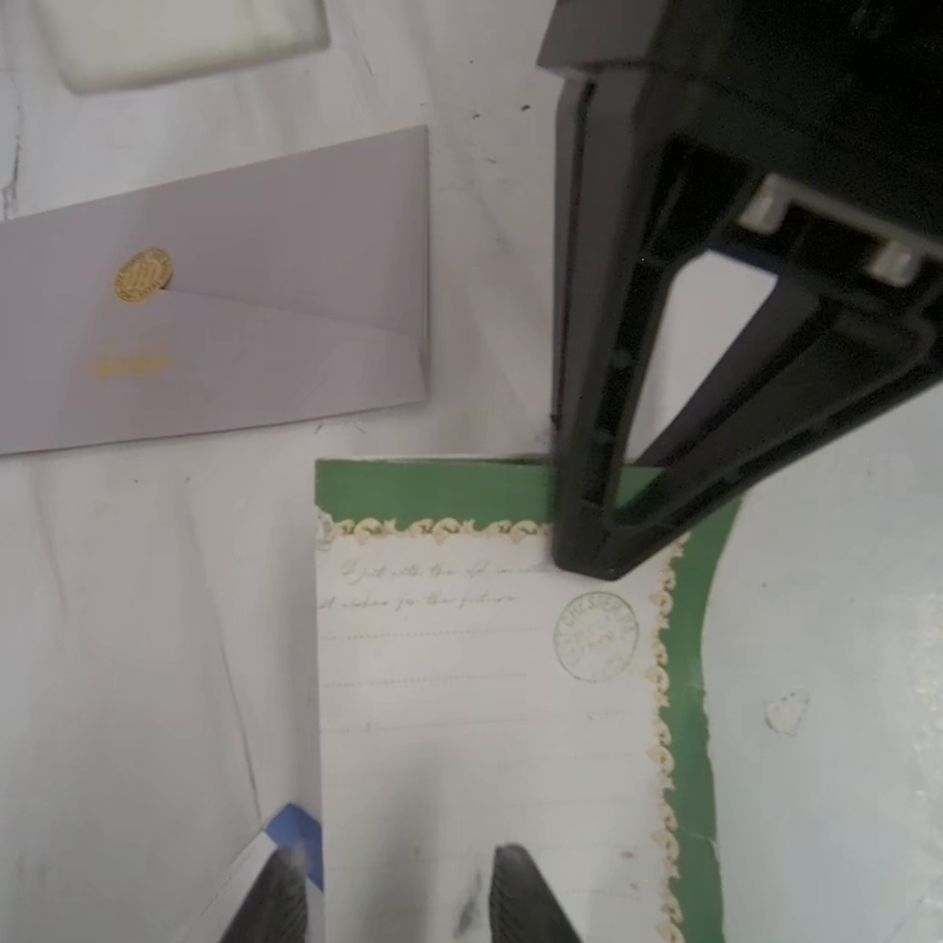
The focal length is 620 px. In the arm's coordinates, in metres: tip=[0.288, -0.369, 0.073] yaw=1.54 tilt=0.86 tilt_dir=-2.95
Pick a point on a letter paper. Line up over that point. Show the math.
Letter paper: at (481, 712)
Spot straight below the gripper: (445, 858)
Error right in the image ≈ 0.009 m
Error up in the image ≈ 0.027 m
Image right, in the arm's axes = (cos(yaw), sin(yaw)) = (cos(1.54), sin(1.54)) = (0.031, 1.000)
Image up, in the arm's axes = (-sin(yaw), cos(yaw)) = (-1.000, 0.031)
Move = error right × image right + error up × image up = 0.009 × (0.031, 1.000) + 0.027 × (-1.000, 0.031) = (-0.027, 0.010) m
Target = tip + move = (0.288, -0.369) + (-0.027, 0.010) = (0.261, -0.359) m
Length of the move = √((-0.027)² + 0.010²) = 0.029 m
Lined up to begin with (within 0.02 m)? 0.029 ≥ 0.02, so no
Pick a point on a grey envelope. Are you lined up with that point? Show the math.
Grey envelope: at (158, 305)
Spot straight below the gripper: (445, 858)
Error right in the image ≈ -0.107 m
Error up in the image ≈ 0.171 m
Image right, in the arm's axes = (cos(yaw), sin(yaw)) = (cos(1.54), sin(1.54)) = (0.031, 1.000)
Image up, in the arm's axes = (-sin(yaw), cos(yaw)) = (-1.000, 0.031)
Move = error right × image right + error up × image up = -0.107 × (0.031, 1.000) + 0.171 × (-1.000, 0.031) = (-0.174, -0.102) m
Target = tip + move = (0.288, -0.369) + (-0.174, -0.102) = (0.114, -0.471) m
Length of the move = √((-0.174)² + (-0.102)²) = 0.202 m
Lined up (within 0.02 m)? 0.202 ≥ 0.02, so no
